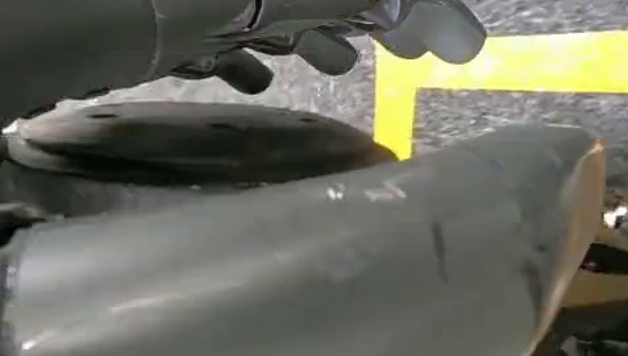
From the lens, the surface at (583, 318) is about 7.2 inches away.
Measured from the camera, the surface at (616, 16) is 22.6 inches away.
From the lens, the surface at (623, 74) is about 22.6 inches away.
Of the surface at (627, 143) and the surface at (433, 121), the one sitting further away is the surface at (433, 121).
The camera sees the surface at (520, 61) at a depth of 25.4 inches.
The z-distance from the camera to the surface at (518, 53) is 25.5 inches.
